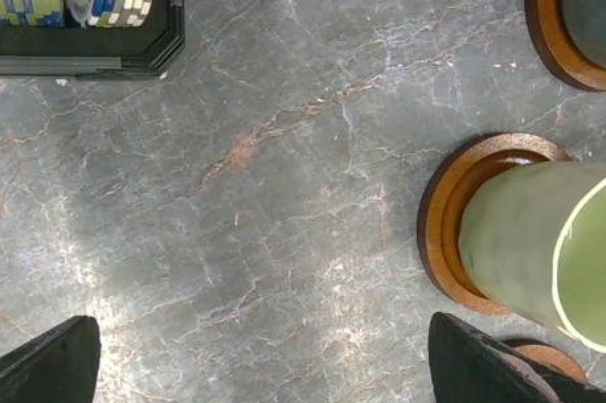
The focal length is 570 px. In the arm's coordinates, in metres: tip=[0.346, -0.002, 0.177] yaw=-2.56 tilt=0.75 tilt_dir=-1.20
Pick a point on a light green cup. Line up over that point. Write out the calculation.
Light green cup: pixel (584, 237)
Going straight down, the gripper lands at: (203, 244)
Offset right in the image ≈ 0.217 m
Offset up in the image ≈ 0.000 m
Image right, in the arm's axes = (cos(yaw), sin(yaw)) = (cos(-2.56), sin(-2.56)) = (-0.836, -0.549)
Image up, in the arm's axes = (-sin(yaw), cos(yaw)) = (0.549, -0.836)
Move = offset right × image right + offset up × image up = 0.217 × (-0.836, -0.549) + 0.000 × (0.549, -0.836) = (-0.181, -0.119) m
Goal = tip + move = (0.346, -0.002) + (-0.181, -0.119) = (0.165, -0.121) m
Length of the move = √((-0.181)² + (-0.119)²) = 0.217 m
Lined up to begin with (within 0.02 m)? 0.217 ≥ 0.02, so no
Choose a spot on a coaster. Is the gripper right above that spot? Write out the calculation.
Coaster: pixel (491, 155)
Going straight down, the gripper lands at: (203, 244)
Offset right in the image ≈ 0.164 m
Offset up in the image ≈ 0.048 m
Image right, in the arm's axes = (cos(yaw), sin(yaw)) = (cos(-2.56), sin(-2.56)) = (-0.836, -0.549)
Image up, in the arm's axes = (-sin(yaw), cos(yaw)) = (0.549, -0.836)
Move = offset right × image right + offset up × image up = 0.164 × (-0.836, -0.549) + 0.048 × (0.549, -0.836) = (-0.111, -0.130) m
Goal = tip + move = (0.346, -0.002) + (-0.111, -0.130) = (0.235, -0.132) m
Length of the move = √((-0.111)² + (-0.130)²) = 0.171 m
Lined up (within 0.02 m)? 0.171 ≥ 0.02, so no
